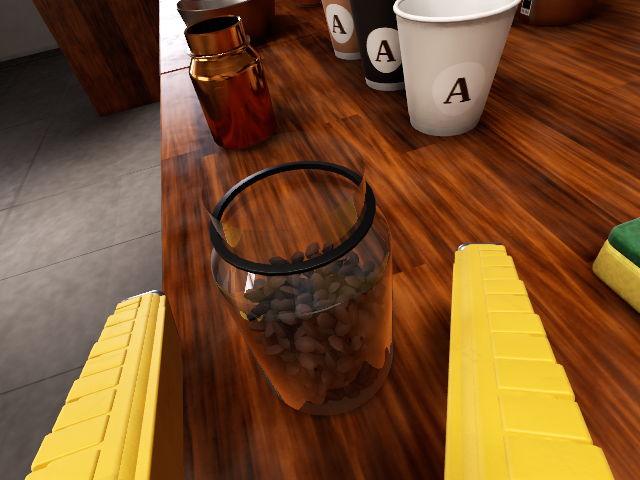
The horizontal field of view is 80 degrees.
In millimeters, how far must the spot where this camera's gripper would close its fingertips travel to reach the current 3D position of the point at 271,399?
66

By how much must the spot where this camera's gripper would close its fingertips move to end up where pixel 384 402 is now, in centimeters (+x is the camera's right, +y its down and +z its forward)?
(3.4, 5.4, 1.7)

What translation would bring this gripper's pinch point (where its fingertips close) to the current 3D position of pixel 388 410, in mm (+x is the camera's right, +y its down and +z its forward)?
(36, 56, 15)

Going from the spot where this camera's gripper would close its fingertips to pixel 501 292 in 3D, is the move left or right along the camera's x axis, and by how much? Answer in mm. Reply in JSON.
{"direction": "right", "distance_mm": 56}

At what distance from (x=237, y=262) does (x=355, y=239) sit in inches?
1.48

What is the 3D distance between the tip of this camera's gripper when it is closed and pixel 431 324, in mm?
81

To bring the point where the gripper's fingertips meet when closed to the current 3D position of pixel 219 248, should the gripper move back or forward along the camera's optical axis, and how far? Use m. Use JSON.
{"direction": "back", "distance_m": 0.042}

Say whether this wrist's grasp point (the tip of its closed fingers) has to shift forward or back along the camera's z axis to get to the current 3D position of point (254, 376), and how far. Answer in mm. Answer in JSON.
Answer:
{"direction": "forward", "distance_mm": 36}

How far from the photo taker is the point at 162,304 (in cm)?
15.1

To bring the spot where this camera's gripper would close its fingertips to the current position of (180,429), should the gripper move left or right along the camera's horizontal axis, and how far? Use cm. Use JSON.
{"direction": "left", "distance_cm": 3.9}

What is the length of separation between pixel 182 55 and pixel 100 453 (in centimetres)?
65.3

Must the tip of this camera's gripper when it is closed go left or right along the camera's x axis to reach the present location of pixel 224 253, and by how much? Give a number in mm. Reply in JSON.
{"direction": "left", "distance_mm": 28}

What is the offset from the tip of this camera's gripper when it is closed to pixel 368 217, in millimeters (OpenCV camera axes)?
(19, -32, -41)

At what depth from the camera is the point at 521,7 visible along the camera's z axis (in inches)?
19.41

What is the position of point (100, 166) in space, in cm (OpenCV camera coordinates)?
(-129.7, -43.4, 225.0)

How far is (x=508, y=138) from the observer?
323 millimetres

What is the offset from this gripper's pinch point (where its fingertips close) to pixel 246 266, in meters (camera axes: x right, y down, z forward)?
(-0.020, -0.016, -0.049)

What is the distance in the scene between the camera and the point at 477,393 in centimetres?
7.5

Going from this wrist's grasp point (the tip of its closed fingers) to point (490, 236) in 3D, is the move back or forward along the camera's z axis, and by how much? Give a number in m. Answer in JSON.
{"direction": "forward", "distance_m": 0.082}
